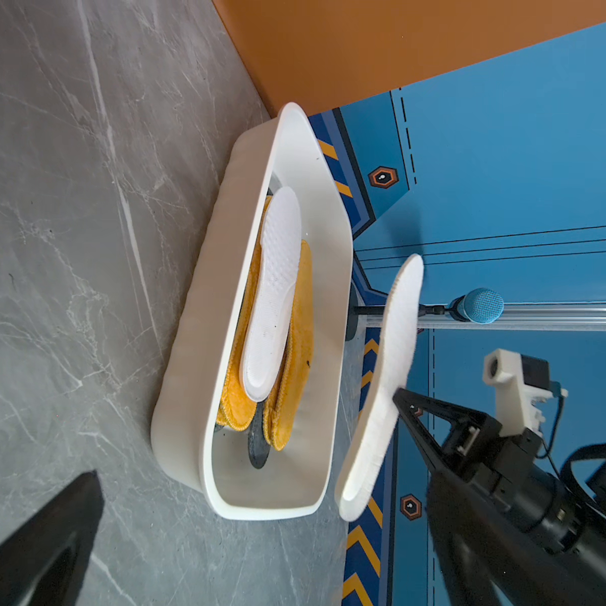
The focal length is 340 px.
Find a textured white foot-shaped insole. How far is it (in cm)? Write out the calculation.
Location: (269, 322)
Edge pixels: (256, 401), (289, 188)
Size in pixels = √((289 - 256)² + (401 - 188)²) = 216 px
Physical size ≈ 22.0 cm
Distance from the camera = focal length · physical size / size in pixels = 340 · 22.0 / 216 = 34.6 cm
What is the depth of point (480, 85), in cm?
38.9
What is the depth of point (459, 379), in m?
0.780
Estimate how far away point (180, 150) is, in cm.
29.7
